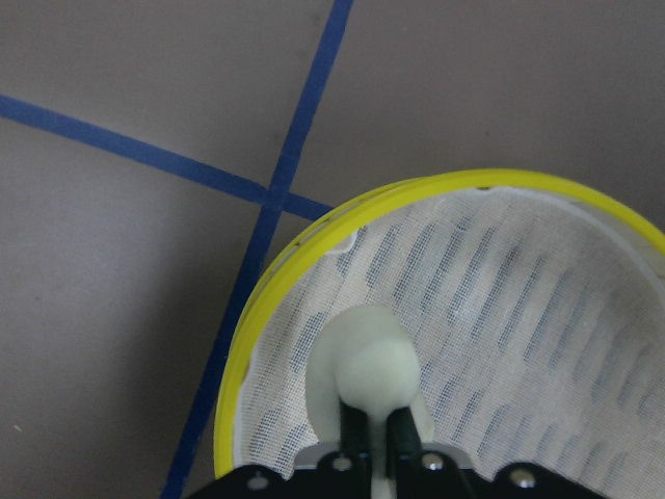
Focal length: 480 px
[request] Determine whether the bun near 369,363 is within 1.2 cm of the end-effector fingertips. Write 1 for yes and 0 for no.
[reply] 0
